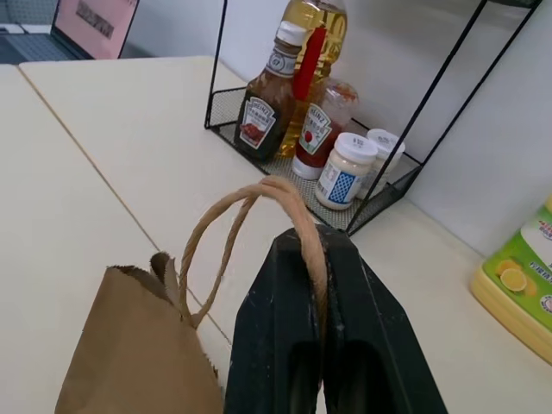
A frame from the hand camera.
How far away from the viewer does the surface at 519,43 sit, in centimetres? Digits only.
40.2

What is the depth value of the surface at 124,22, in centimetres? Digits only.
82.5

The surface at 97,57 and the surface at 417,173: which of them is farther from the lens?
surface at 97,57

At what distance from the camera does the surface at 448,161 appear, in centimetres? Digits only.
50.0

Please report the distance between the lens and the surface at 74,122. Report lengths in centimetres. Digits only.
48.0

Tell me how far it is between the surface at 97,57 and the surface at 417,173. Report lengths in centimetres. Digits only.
86.5

